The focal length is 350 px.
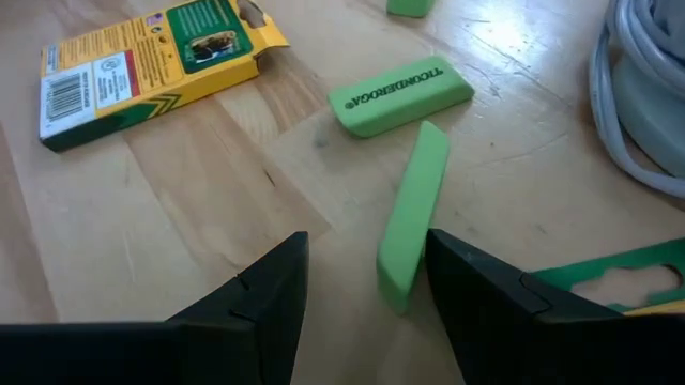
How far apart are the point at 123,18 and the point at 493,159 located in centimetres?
22.2

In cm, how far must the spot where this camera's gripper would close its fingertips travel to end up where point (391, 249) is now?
0.9

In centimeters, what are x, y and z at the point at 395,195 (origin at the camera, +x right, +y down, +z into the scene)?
(1.9, 0.2, 12.2)

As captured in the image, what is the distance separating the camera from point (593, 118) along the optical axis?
131 mm

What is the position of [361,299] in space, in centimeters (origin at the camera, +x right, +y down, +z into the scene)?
(0.6, 3.3, 10.4)

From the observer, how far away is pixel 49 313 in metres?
0.111

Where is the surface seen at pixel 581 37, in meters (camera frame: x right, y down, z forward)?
(0.108, -0.068, 0.154)

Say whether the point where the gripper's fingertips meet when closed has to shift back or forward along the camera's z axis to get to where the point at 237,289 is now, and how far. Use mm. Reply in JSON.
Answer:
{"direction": "back", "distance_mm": 40}

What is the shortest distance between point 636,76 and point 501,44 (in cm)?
5.4

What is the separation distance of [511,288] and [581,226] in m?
0.060

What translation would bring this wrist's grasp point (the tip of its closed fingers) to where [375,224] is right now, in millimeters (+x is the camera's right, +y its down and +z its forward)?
(1, -7, 8)

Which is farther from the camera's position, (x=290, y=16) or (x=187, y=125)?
(x=290, y=16)

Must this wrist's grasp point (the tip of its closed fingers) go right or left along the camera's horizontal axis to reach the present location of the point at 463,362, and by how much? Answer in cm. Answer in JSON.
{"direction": "right", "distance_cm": 2.0}

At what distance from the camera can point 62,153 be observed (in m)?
0.149

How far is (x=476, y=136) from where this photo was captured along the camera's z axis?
0.433 ft

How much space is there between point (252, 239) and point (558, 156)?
0.111m

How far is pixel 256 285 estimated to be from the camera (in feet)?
0.232

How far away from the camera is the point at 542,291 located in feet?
0.222

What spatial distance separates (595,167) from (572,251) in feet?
0.115

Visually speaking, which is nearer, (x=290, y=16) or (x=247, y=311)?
(x=247, y=311)

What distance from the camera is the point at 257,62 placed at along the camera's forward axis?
0.535 ft

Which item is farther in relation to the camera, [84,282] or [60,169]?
[60,169]

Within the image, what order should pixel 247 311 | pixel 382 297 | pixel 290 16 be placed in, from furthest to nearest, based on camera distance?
pixel 290 16 → pixel 382 297 → pixel 247 311

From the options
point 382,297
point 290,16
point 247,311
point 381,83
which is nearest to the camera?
point 247,311

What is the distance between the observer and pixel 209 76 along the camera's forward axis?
6.10 inches

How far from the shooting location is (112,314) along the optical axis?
0.356ft

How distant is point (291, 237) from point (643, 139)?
0.121m
